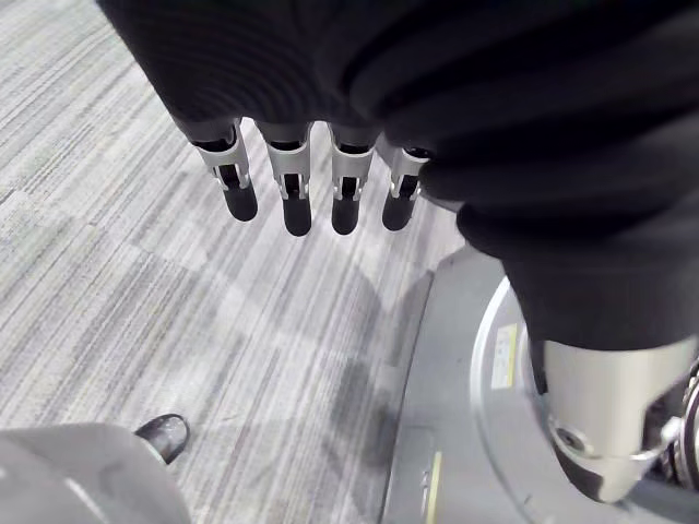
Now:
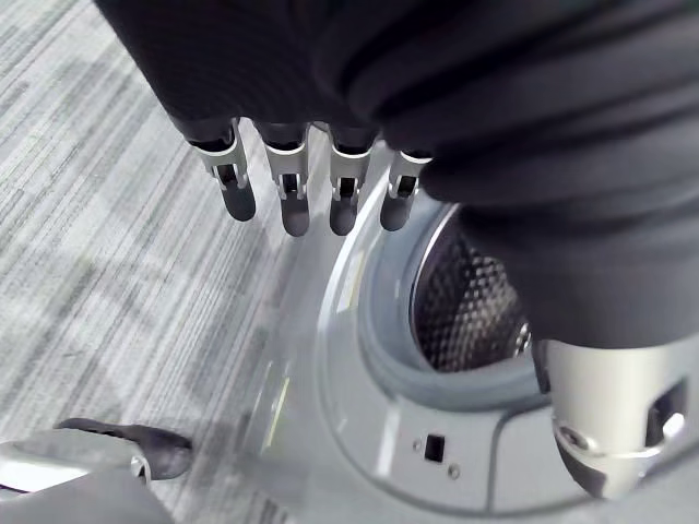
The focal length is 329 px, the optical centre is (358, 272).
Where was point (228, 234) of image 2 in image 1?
[348, 297]
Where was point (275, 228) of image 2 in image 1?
[387, 287]
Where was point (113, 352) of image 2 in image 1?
[262, 415]
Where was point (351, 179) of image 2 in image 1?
on the gripper
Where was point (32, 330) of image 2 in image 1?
[198, 396]
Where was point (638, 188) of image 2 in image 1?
on the gripper
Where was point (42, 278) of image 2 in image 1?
[204, 347]
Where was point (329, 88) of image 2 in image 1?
on the gripper
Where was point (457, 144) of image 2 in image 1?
on the gripper
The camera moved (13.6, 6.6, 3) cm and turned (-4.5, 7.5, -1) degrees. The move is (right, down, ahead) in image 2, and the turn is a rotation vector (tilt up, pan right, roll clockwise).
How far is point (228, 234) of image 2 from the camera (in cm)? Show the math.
Same point in image 1: (348, 297)
Lens distortion: small
Without the rotation = (348, 297) rotated by (4.5, -7.5, 1) degrees = (304, 271)
Shift in x = 304 - 228 = 76 px
Pixels from centre = 304 - 358 = -54 px
Depth = (focal length · move right - pixels from centre · move ahead) / shift = (329 · 13.6 - (-54) · 3) / 76 = (4474.4 - (-162)) / 76 = 4636.4 / 76 = 61.0 cm
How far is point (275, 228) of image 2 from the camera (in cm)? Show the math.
Same point in image 1: (387, 287)
Lens distortion: small
Without the rotation = (387, 287) rotated by (4.5, -7.5, 1) degrees = (344, 261)
Shift in x = 344 - 275 = 69 px
Pixels from centre = 344 - 358 = -14 px
Depth = (focal length · move right - pixels from centre · move ahead) / shift = (329 · 13.6 - (-14) · 3) / 69 = (4474.4 - (-42)) / 69 = 4516.4 / 69 = 65.5 cm
